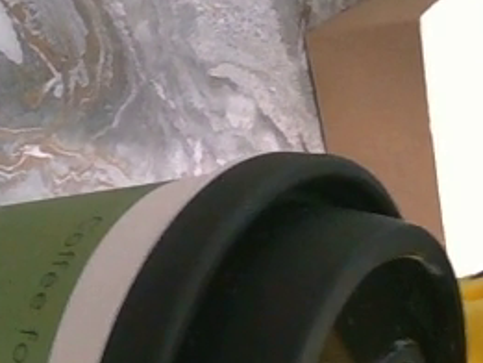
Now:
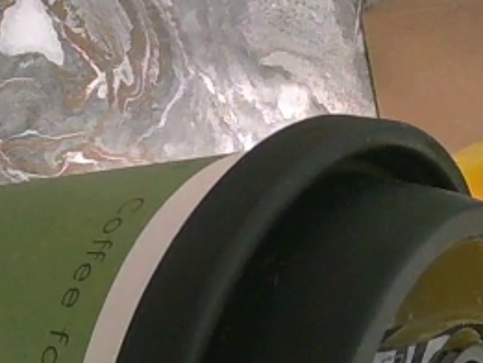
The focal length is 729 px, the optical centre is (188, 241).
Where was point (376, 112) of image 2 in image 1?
[320, 128]
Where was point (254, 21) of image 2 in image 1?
[202, 34]
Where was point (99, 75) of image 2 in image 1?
[55, 75]
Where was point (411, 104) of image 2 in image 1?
[352, 119]
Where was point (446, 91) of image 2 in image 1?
[384, 106]
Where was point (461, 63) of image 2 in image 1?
[397, 80]
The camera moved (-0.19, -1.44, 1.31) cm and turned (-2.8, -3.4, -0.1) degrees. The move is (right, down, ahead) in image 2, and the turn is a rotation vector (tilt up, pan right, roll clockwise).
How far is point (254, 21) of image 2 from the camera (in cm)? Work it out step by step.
Same point in image 1: (202, 34)
Lens distortion: small
Without the rotation = (202, 34) rotated by (2.8, 3.4, 0.1) degrees = (246, -6)
Shift in y = -6 - 21 = -27 px
Pixels from centre = -6 - 241 = -247 px
Depth = (focal length * move down - pixels from centre * move ahead) / shift = (729 * (-1.44) - (-247) * 1.31) / (-27) = (-1049.76 - (-323.57)) / (-27) = -726.19 / (-27) = 26.9 cm
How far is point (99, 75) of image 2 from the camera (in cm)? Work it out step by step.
Same point in image 1: (55, 75)
Lens distortion: small
Without the rotation = (55, 75) rotated by (2.8, 3.4, 0.1) degrees = (98, 39)
Shift in y = 39 - 75 = -36 px
Pixels from centre = 39 - 241 = -202 px
Depth = (focal length * move down - pixels from centre * move ahead) / shift = (729 * (-1.44) - (-202) * 1.31) / (-36) = (-1049.76 - (-264.62)) / (-36) = -785.14 / (-36) = 21.8 cm
